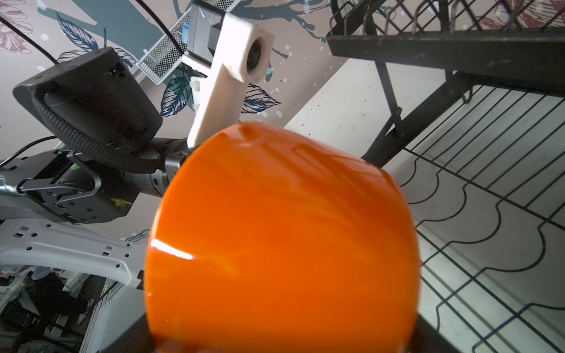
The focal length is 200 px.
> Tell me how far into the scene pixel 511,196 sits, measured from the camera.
Around 0.227 meters.
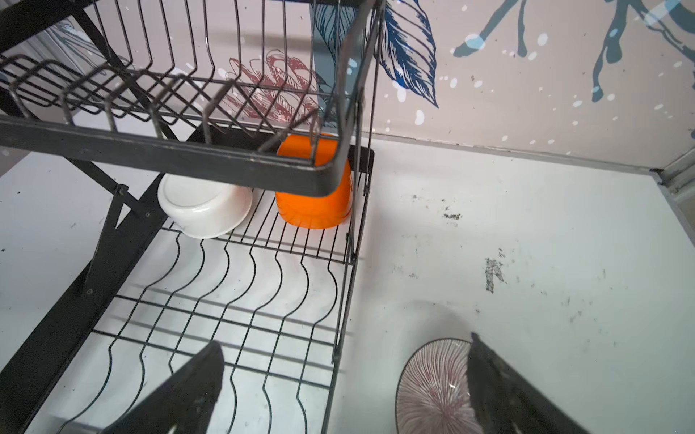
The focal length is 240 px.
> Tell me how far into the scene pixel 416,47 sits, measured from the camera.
Around 0.383 meters.
